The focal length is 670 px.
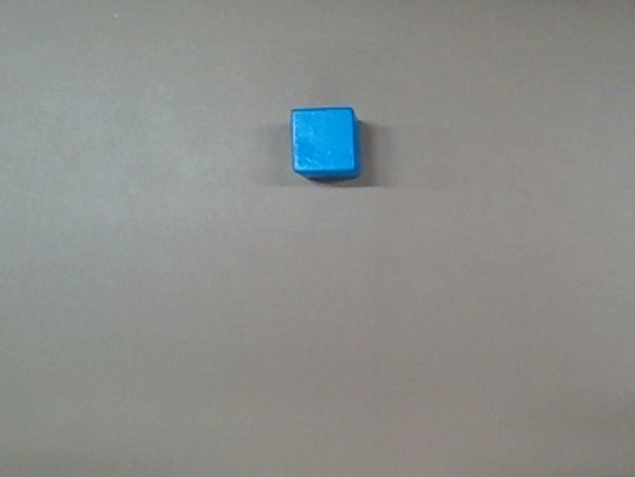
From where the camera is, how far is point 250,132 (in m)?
0.594

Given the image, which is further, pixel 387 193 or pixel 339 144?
pixel 387 193

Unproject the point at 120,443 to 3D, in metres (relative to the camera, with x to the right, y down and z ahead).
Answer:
(-0.174, 0.183, 0.610)

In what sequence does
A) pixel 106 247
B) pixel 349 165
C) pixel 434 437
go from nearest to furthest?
1. pixel 349 165
2. pixel 434 437
3. pixel 106 247

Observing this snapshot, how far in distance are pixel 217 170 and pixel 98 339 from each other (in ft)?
0.598

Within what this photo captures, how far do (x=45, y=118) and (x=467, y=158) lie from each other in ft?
1.190

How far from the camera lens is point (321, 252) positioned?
0.583 meters

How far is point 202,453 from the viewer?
23.56 inches

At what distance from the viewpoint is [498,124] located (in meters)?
0.560

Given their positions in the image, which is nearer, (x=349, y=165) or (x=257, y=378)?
(x=349, y=165)

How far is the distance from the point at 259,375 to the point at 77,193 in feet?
0.729

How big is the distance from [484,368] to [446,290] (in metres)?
0.075

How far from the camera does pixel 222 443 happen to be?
0.595 m

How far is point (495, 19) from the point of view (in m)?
0.562

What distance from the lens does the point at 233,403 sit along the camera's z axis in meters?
0.594

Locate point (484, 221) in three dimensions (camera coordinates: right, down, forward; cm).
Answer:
(14.2, -1.5, 56.1)

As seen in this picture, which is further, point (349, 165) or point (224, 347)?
point (224, 347)

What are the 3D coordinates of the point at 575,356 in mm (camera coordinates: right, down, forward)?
(220, 101, 547)

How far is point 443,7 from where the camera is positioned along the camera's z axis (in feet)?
1.866

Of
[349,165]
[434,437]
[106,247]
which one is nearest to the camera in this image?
[349,165]

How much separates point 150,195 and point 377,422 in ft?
0.910

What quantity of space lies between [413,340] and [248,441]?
0.171m

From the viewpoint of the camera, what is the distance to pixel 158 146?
0.606 meters
